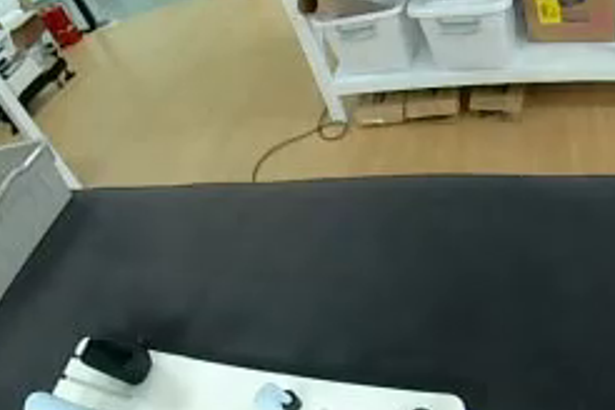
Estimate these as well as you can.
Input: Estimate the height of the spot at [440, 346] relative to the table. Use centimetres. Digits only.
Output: 0.0
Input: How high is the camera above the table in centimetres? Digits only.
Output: 27.3
